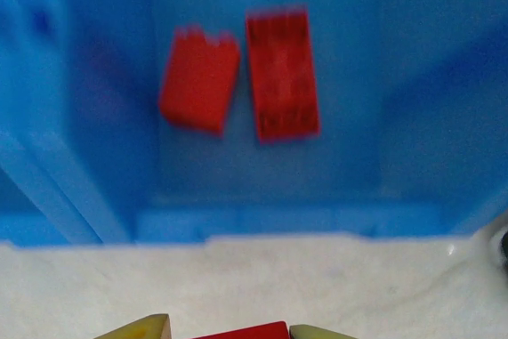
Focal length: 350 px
Edge to edge, how wide is the smaller red block at (202, 68)? Measure in cm. -> 3.3 centimetres
Edge to edge, how wide is the red lego at (283, 82)? Measure in cm. -> 3.2 centimetres
What is the longest measurement of the red lego at (283, 82)? Measure in cm. -> 6.3 centimetres or so.
